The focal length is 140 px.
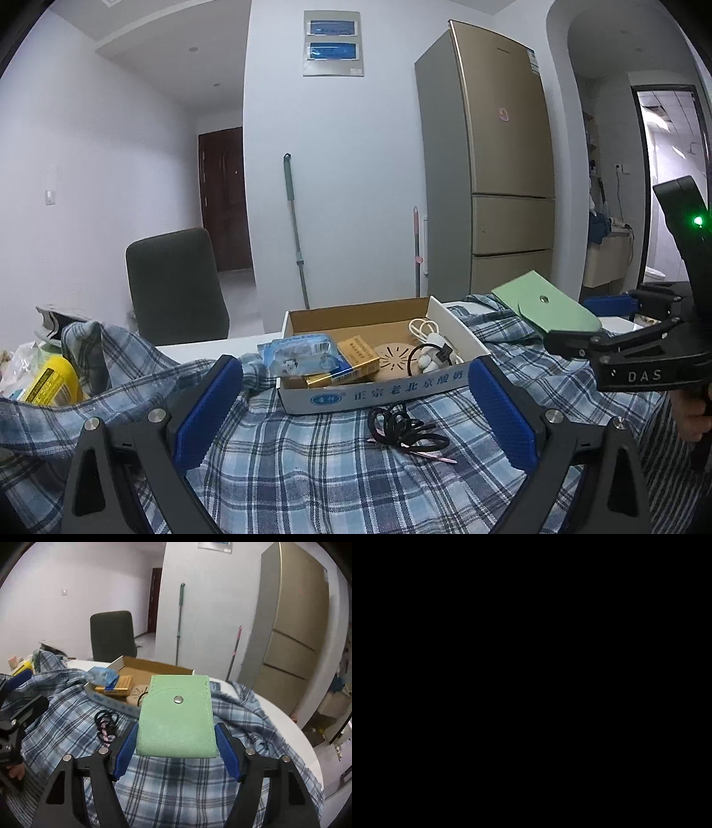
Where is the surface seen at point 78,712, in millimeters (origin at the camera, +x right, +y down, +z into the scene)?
(-227, 54, 252)

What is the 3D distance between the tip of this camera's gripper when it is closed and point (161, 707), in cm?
2.4

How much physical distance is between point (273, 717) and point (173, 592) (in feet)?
4.25

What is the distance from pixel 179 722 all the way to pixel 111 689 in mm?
223

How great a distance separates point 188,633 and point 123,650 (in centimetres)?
64.5

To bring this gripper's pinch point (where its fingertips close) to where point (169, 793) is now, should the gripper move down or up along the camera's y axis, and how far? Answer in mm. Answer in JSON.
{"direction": "down", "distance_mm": 118}

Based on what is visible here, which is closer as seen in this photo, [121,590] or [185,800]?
[185,800]

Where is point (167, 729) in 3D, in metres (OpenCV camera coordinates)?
(-0.006, 0.036, 0.115)

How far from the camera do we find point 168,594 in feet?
3.53

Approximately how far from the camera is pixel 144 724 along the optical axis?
0.12 m

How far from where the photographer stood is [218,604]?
103.6 cm

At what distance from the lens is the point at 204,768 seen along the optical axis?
0.644 ft

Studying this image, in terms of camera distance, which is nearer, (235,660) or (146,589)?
(235,660)

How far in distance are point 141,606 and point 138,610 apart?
0.21 m

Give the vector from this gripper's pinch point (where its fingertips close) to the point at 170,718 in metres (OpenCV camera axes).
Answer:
(-0.005, -0.010, -0.007)

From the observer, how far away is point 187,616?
1175 millimetres

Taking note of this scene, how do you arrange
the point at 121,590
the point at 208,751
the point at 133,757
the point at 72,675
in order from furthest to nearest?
1. the point at 121,590
2. the point at 72,675
3. the point at 133,757
4. the point at 208,751

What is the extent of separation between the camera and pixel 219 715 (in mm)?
294

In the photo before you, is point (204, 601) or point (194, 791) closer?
point (194, 791)

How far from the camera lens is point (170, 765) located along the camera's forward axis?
19.7 centimetres

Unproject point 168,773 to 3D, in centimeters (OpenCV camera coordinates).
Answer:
(-1.1, 13.4, 18.3)

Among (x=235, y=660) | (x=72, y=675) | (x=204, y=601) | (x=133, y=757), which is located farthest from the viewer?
(x=235, y=660)

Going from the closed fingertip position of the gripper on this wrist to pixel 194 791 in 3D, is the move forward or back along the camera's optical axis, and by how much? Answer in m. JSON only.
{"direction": "forward", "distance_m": 0.031}

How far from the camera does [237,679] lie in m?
1.39

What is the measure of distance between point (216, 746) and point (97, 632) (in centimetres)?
113.2

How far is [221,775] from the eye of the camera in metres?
0.18

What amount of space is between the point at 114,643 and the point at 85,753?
39.86 inches
